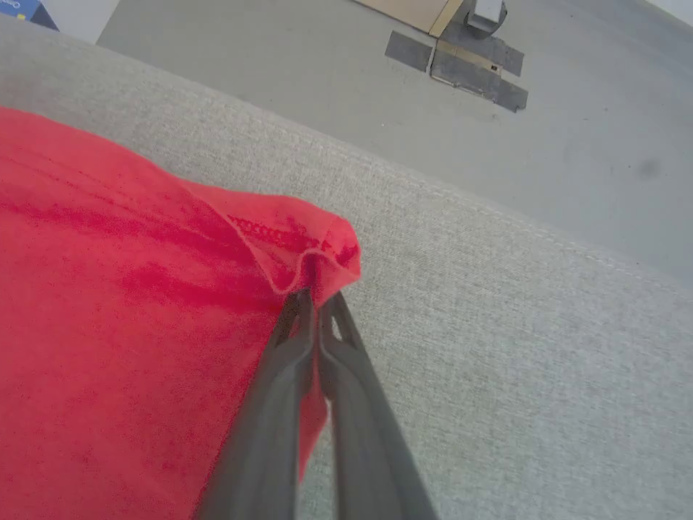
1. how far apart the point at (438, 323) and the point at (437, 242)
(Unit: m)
~0.033 m
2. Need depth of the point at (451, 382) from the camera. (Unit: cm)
Roughly 14.5 cm from the viewpoint.
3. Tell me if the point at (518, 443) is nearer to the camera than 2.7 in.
no
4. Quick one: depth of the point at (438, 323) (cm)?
14.5 cm.
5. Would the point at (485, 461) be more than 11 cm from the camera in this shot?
yes
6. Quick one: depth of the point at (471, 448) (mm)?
The depth is 148 mm.
